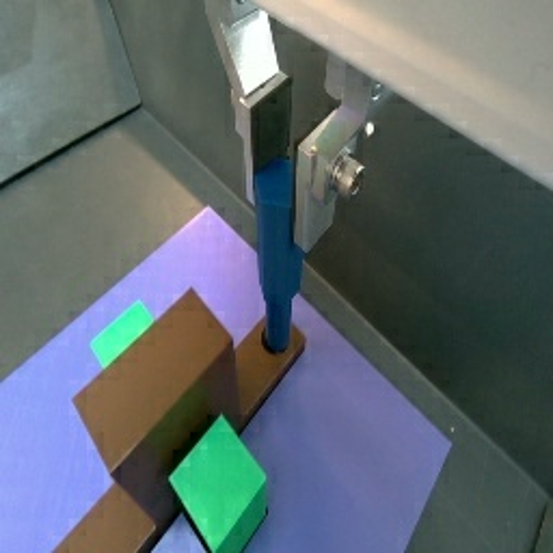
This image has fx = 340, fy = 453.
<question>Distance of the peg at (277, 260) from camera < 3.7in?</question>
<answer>No.</answer>
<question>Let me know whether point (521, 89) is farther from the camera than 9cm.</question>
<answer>No.</answer>
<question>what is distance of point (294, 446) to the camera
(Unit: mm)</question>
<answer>Somewhere near 203mm.</answer>
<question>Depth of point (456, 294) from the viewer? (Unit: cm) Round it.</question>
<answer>Roughly 25cm.</answer>
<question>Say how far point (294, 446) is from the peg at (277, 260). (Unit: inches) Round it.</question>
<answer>My estimate is 4in.</answer>
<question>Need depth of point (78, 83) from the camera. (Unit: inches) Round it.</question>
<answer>Depth: 17in.</answer>
